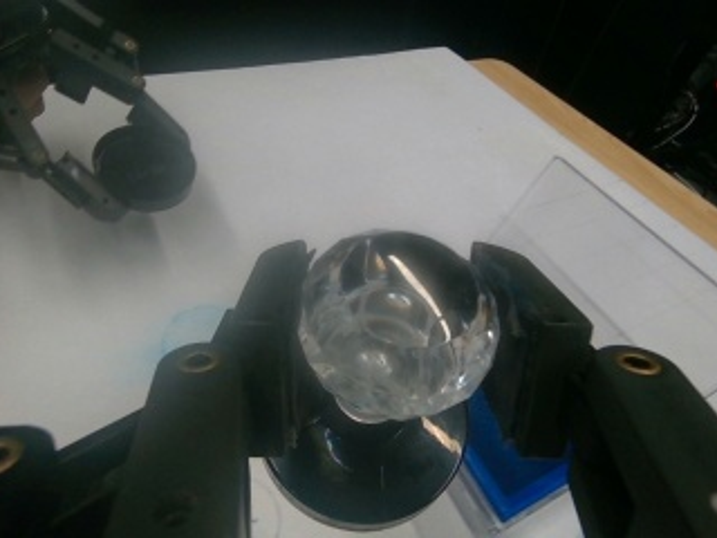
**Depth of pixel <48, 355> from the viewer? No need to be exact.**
That's 24 cm.

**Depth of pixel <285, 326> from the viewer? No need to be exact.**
That's 8 cm.

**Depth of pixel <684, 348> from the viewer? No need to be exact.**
That's 24 cm.

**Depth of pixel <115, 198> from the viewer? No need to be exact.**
That's 26 cm.

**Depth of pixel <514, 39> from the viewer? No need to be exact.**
That's 138 cm.

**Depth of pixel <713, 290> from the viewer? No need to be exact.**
That's 22 cm.

